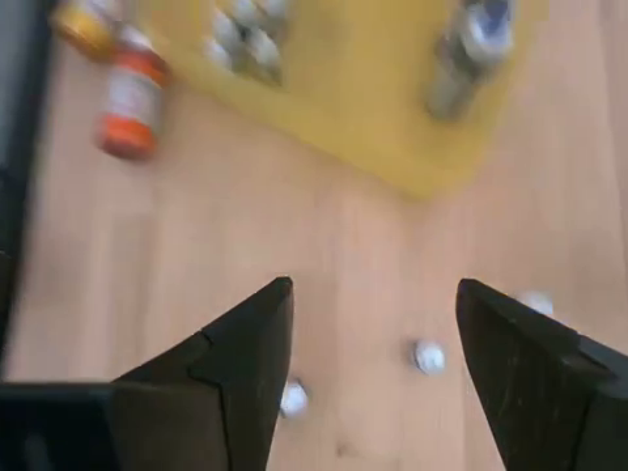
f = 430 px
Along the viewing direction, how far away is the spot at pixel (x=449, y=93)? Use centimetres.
30.8

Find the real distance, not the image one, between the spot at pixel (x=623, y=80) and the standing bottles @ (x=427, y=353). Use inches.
12.0

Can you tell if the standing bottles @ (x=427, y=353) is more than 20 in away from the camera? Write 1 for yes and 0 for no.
0

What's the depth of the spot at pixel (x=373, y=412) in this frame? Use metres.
0.302

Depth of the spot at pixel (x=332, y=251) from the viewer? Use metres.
0.325

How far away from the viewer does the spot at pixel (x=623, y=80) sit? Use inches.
14.1

